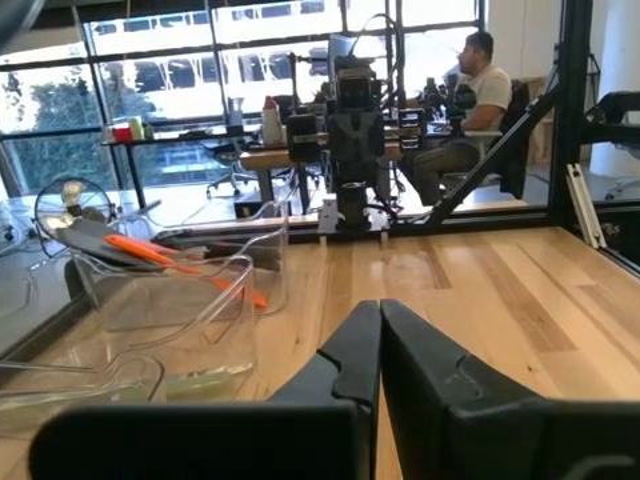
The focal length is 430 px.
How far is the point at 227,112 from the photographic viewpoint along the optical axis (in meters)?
4.46

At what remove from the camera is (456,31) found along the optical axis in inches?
151.39

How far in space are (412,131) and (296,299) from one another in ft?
0.94

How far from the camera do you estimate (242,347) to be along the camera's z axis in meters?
0.47

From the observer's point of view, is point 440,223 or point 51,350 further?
point 440,223

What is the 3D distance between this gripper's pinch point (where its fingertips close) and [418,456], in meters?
0.04

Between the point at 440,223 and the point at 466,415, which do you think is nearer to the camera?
the point at 466,415

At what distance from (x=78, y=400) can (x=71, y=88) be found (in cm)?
496.7

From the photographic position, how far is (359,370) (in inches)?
2.67

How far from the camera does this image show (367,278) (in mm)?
613

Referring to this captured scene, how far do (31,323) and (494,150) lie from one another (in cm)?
70.2

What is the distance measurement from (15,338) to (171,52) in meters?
4.48

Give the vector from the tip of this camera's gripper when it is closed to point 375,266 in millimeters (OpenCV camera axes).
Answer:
(68, 19, 539)

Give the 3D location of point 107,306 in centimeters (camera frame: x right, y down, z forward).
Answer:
(-26.5, 8.2, 54.9)

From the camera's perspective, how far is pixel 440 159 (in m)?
2.72

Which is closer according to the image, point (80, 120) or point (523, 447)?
point (523, 447)

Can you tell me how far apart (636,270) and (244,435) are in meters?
0.66

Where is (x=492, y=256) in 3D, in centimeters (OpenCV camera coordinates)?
(25.9, 2.5, 63.4)

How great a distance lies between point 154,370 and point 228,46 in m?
4.43

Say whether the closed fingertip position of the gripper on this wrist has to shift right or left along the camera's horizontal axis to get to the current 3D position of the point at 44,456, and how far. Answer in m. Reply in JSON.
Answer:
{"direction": "left", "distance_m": 0.038}

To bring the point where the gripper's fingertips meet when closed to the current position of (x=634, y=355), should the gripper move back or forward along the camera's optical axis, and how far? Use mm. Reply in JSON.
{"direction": "forward", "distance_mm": 275}

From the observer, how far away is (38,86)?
448.9 centimetres

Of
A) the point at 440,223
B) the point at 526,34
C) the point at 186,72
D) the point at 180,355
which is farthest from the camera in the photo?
the point at 186,72

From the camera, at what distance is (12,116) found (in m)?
4.58

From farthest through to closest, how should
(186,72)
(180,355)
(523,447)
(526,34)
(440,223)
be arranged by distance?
(186,72)
(526,34)
(440,223)
(180,355)
(523,447)

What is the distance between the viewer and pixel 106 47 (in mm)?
4396

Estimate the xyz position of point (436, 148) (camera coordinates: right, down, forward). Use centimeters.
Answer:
(73.6, -57.4, 268.9)
